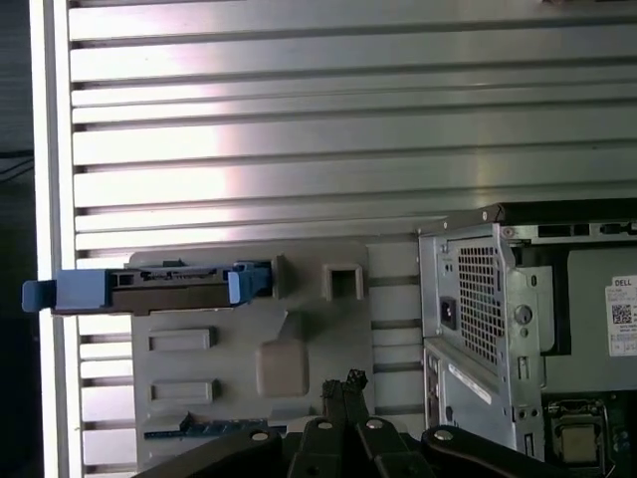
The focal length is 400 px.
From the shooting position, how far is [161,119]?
36.8 centimetres

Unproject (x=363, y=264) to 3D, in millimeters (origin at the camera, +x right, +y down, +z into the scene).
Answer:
(43, 18, 361)

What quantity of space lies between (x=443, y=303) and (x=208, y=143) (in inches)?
10.03

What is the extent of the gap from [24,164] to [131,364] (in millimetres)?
1078

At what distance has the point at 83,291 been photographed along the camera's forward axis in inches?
8.13

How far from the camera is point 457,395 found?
0.27 meters

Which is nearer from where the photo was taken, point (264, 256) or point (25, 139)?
point (264, 256)

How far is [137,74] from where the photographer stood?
369 mm

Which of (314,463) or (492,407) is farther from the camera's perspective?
(492,407)

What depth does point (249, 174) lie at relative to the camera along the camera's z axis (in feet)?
1.20

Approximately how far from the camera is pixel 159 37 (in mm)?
370

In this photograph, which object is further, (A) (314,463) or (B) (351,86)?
(B) (351,86)

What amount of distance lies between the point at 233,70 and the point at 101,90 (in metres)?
0.13

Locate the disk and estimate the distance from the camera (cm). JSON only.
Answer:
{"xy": [164, 289], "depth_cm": 21.1}

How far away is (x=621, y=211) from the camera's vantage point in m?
0.20

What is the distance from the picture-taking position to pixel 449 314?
0.32 metres

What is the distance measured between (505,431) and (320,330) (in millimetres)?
183

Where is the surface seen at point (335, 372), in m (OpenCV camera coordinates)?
(0.017, 0.116, 0.357)
